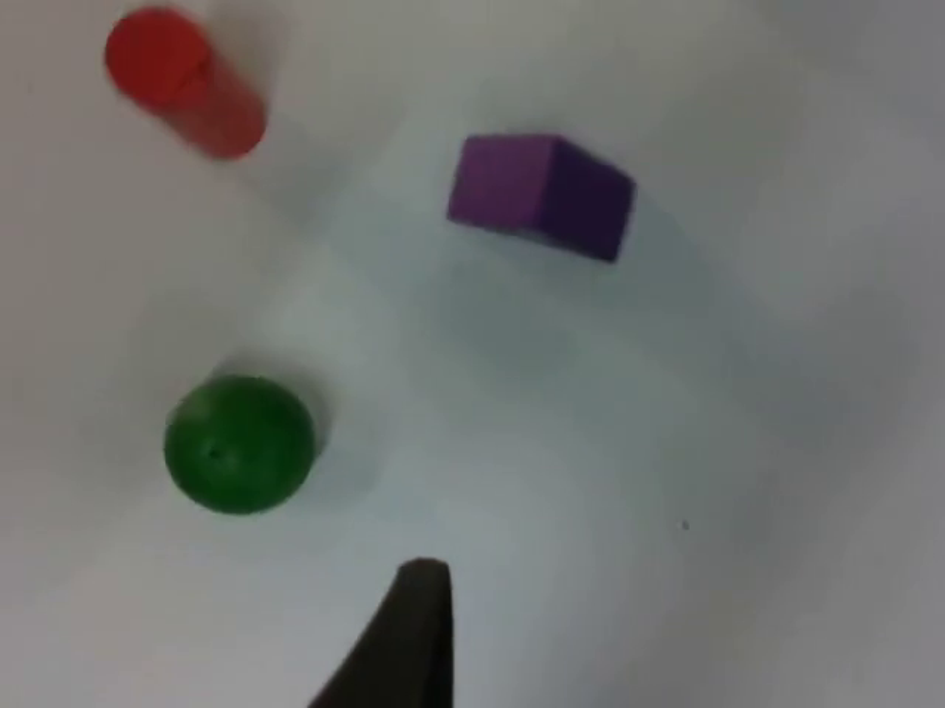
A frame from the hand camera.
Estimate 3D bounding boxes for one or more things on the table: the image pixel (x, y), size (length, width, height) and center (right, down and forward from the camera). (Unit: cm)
red cylinder: [160, 58], [3.0, 2.6, 5.8], [-8.3, -7.7, 27.4] cm
green ball: [235, 444], [4.1, 4.0, 3.9], [-6.8, 2.7, 27.7] cm
purple cube: [545, 188], [5.7, 3.1, 3.2], [2.2, -5.0, 28.4] cm

